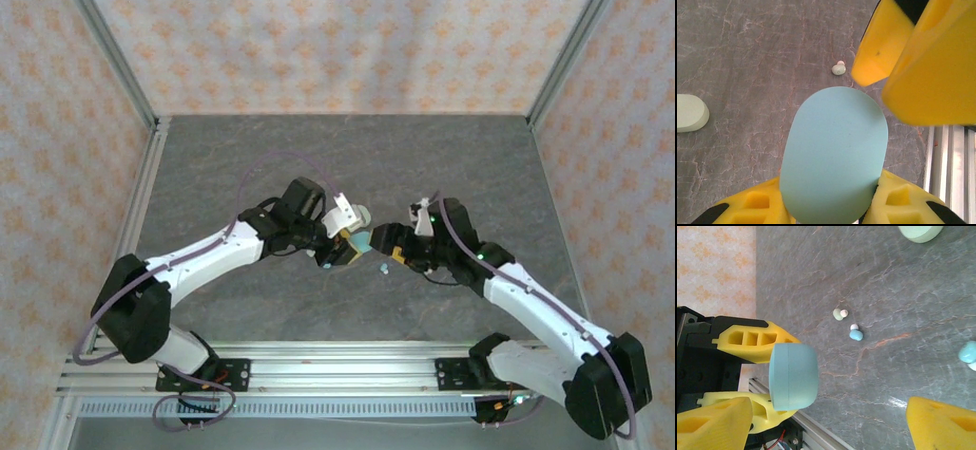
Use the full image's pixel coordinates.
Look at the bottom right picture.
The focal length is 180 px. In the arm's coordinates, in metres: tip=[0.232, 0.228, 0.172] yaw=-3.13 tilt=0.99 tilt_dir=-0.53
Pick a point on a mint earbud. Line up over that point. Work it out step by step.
Mint earbud: pixel (838, 314)
Going straight down, the gripper lands at: (948, 370)
Gap right in the image ≈ -0.154 m
Gap up in the image ≈ 0.070 m
Image right, in the arm's axes = (cos(yaw), sin(yaw)) = (cos(-3.13), sin(-3.13)) = (-1.000, -0.012)
Image up, in the arm's axes = (-sin(yaw), cos(yaw)) = (0.012, -1.000)
Move = gap right × image right + gap up × image up = -0.154 × (-1.000, -0.012) + 0.070 × (0.012, -1.000) = (0.155, -0.068) m
New position = tip + move = (0.232, 0.228) + (0.155, -0.068) = (0.387, 0.160) m
Distance to move = √(0.155² + (-0.068)²) = 0.169 m
Lined up to begin with (within 0.02 m)? 0.169 ≥ 0.02, so no
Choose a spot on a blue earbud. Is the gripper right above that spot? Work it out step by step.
Blue earbud: pixel (856, 335)
Going straight down, the gripper lands at: (948, 370)
Gap right in the image ≈ -0.116 m
Gap up in the image ≈ 0.036 m
Image right, in the arm's axes = (cos(yaw), sin(yaw)) = (cos(-3.13), sin(-3.13)) = (-1.000, -0.012)
Image up, in the arm's axes = (-sin(yaw), cos(yaw)) = (0.012, -1.000)
Move = gap right × image right + gap up × image up = -0.116 × (-1.000, -0.012) + 0.036 × (0.012, -1.000) = (0.116, -0.035) m
New position = tip + move = (0.232, 0.228) + (0.116, -0.035) = (0.348, 0.193) m
Distance to move = √(0.116² + (-0.035)²) = 0.121 m
Lined up (within 0.02 m)? 0.121 ≥ 0.02, so no
